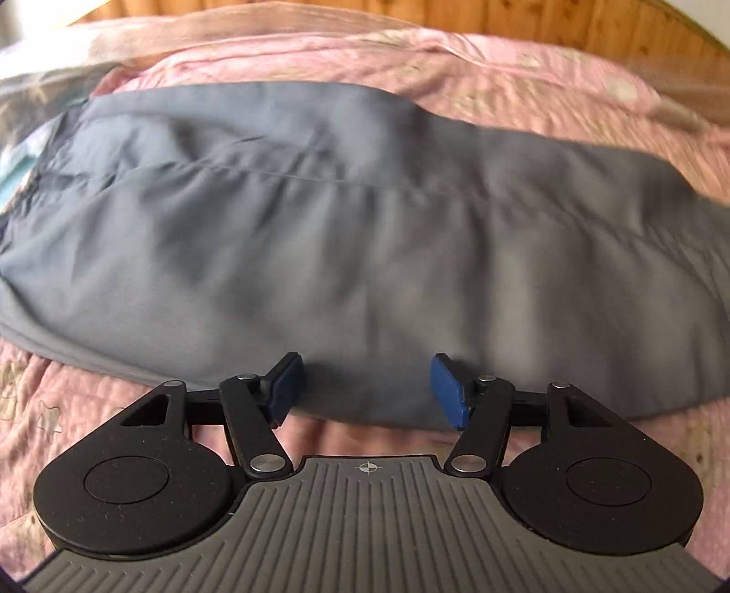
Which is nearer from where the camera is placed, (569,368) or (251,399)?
(251,399)

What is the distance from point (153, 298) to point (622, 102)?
627mm

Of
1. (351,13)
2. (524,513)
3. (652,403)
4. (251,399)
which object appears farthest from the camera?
(351,13)

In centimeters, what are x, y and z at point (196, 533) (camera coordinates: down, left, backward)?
(3.7, 2.6, -3.8)

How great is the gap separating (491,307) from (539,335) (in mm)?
31

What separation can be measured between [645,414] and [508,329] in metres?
0.11

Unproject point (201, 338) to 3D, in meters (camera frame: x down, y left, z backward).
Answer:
(0.026, 0.089, -0.168)

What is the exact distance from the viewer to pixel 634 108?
0.36 metres

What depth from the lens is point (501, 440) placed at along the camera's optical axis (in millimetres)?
65

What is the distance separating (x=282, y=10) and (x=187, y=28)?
0.15 metres

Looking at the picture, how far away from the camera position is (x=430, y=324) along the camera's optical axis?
172mm

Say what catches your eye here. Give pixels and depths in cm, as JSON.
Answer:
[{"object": "pink sheet", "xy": [524, 77], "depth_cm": 39.3}]

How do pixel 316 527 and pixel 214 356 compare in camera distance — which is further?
pixel 214 356

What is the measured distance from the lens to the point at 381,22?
40.5 cm

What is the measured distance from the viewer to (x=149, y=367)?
0.17 metres

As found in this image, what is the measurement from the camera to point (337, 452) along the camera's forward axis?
15.2cm

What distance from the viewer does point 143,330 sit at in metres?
0.17

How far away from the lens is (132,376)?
0.558 feet
